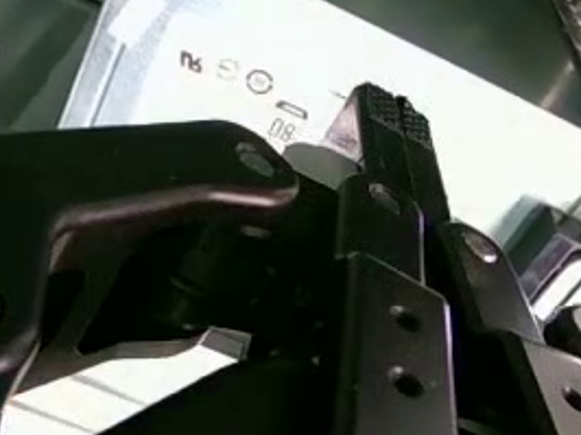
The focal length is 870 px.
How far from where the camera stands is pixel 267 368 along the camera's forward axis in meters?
0.090

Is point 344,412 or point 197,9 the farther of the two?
point 197,9

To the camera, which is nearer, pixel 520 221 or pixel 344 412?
pixel 344 412

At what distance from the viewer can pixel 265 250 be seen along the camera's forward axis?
0.115 metres

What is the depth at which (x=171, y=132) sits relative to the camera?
0.112 metres

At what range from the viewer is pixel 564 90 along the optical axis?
0.228 m

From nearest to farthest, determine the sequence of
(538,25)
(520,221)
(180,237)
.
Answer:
1. (180,237)
2. (520,221)
3. (538,25)

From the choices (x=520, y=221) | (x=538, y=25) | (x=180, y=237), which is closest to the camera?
(x=180, y=237)

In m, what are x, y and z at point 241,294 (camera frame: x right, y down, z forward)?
(-0.006, 0.010, 0.115)

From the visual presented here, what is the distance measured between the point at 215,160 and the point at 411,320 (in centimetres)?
3.4

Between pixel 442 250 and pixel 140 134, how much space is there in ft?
0.149

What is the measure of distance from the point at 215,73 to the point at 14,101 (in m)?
0.098

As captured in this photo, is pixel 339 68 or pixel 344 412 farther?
pixel 339 68

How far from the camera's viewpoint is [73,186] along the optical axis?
3.69 inches

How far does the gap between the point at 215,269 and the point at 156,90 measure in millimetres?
113

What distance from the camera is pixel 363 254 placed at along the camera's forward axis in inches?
4.01

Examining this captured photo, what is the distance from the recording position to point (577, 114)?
0.714 feet

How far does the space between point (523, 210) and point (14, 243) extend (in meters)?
0.168

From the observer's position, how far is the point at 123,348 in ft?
0.340

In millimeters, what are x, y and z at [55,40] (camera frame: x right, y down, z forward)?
(-88, -66, 326)

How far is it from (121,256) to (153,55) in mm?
119

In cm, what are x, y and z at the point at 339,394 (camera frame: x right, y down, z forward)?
(0.5, 1.6, 7.9)

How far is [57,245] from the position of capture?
88 mm
